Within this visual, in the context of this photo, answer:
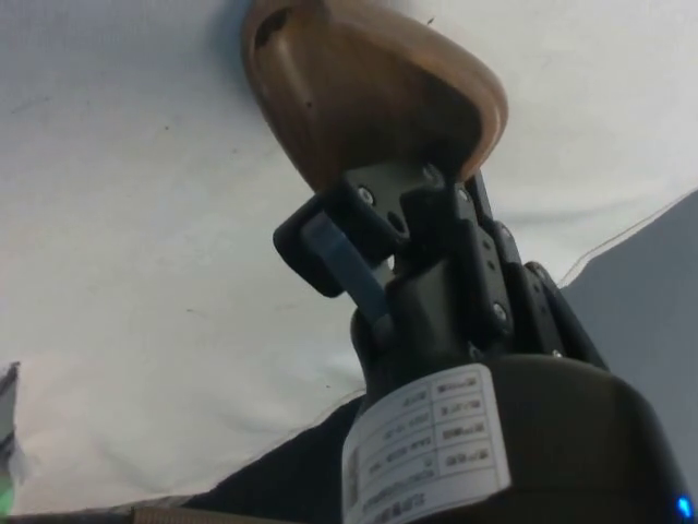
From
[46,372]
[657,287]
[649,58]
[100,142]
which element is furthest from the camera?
[657,287]

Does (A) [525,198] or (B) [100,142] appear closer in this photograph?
(B) [100,142]

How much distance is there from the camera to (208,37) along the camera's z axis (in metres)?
0.233

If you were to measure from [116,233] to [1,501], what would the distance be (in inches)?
13.02

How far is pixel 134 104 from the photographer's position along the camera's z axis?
0.815ft

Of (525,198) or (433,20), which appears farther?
(525,198)

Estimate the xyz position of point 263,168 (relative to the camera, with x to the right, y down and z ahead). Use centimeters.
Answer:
(-4.1, -5.0, 31.4)

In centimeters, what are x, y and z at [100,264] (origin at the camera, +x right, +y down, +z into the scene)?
(-12.7, -0.5, 33.8)

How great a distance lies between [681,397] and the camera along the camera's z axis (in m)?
1.077

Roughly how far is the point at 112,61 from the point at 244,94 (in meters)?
0.053

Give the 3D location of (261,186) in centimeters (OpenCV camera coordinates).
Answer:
(-4.4, -4.3, 32.6)

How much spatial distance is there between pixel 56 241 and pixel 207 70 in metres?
0.120

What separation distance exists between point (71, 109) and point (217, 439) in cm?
55.5

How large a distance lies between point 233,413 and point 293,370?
9.6cm

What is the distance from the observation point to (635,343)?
3.685 feet

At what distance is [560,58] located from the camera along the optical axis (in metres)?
0.319

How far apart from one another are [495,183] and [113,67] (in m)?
0.252

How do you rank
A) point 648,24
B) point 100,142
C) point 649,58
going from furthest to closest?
point 649,58
point 648,24
point 100,142

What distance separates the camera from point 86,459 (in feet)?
2.049

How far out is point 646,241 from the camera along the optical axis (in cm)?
110.4

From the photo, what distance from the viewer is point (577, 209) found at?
50.2 centimetres

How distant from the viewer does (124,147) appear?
26.8 cm

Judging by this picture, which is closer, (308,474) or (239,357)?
(239,357)
